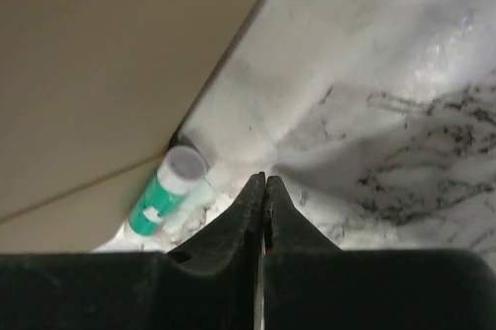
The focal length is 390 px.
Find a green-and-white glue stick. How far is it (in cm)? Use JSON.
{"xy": [182, 170], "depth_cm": 17.6}
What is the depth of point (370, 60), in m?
0.122
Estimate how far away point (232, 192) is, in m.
0.179
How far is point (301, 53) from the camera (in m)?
0.137
